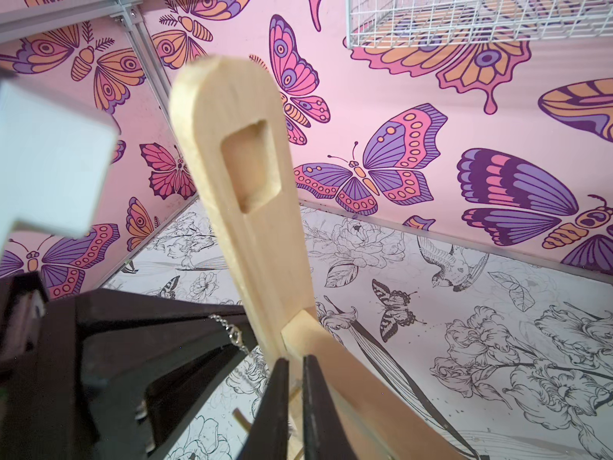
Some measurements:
Check whether the distance from the camera to the surface at column 497, row 440 exceeds 5 inches.
Yes.
Less than 7 inches from the camera: is that where the surface at column 471, row 52 is?
No.
the depth at the surface at column 174, row 44 in inches? No need to be exact. Leave out the unit.
20
What's nearer the camera in this picture, the surface at column 130, row 333 or the surface at column 422, row 177?
surface at column 130, row 333
Which of the two, the surface at column 111, row 319 or the surface at column 464, row 61, is further from the camera?
surface at column 464, row 61
Please compute the straight-line distance between the surface at column 464, row 61 and the surface at column 497, row 440. (in inches) No need to be exact. Leave out the unit.
16
